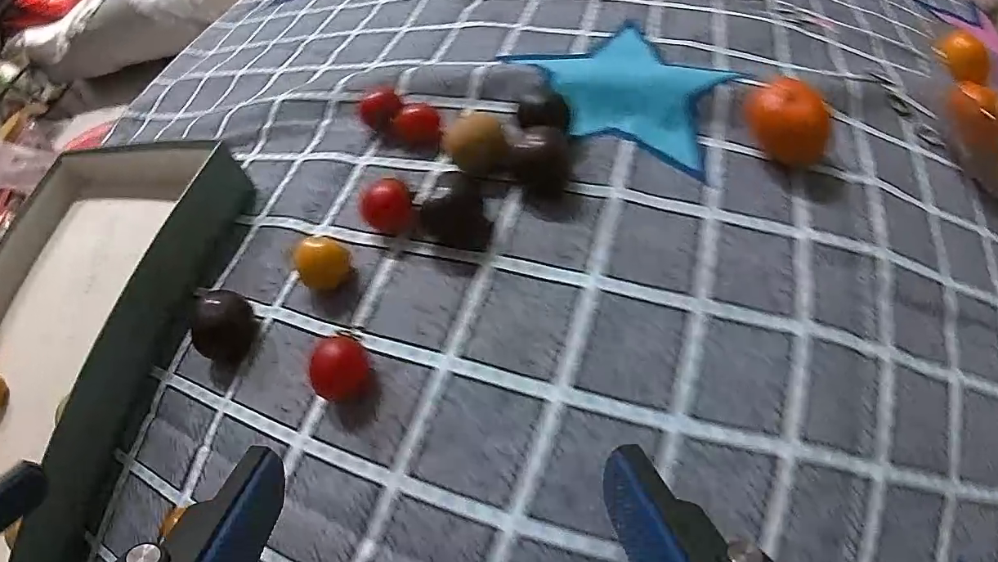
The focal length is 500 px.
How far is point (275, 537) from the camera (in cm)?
15.5
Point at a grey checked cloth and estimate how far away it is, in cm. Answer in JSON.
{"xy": [852, 359], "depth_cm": 13.0}
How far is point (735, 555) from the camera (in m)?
0.070
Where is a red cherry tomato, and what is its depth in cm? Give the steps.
Pixel: (338, 363)
Edges: (331, 337), (346, 400)
Size in the image = sqrt((346 - 331)^2 + (400 - 337)^2) = 65 px
True size ≈ 2.2 cm
Distance from the camera = focal length * true size / size in the image = 500 * 2.2 / 65 = 16.9 cm
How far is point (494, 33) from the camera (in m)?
0.261
